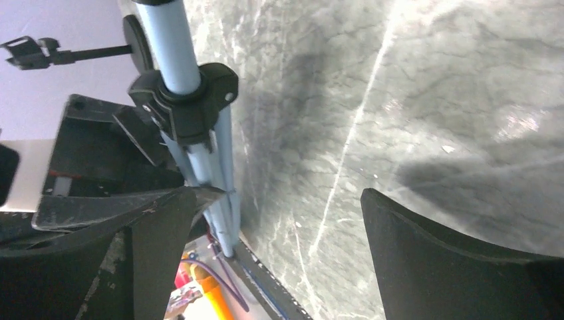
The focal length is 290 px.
Prompt: Please report the distance between the lens and point (x=267, y=235).
a: 35 cm b: 18 cm c: 5 cm d: 9 cm
Response: a

Prompt: Which of point (x=190, y=159) and point (x=263, y=93) is the camera farther from?
a: point (x=190, y=159) b: point (x=263, y=93)
Response: b

Prompt: In this picture, how far from the camera is point (x=331, y=265)?
a: 16 cm b: 25 cm
Response: b

Prompt: Pick the nearer of point (x=360, y=219) and point (x=404, y=219).
a: point (x=360, y=219) b: point (x=404, y=219)
Response: b

Prompt: How far back from the lens is point (x=462, y=151)?
a: 21 cm b: 12 cm
Response: b

Prompt: Q: distance between point (x=267, y=235) and point (x=360, y=219)?
a: 19 cm b: 38 cm c: 9 cm
Response: a

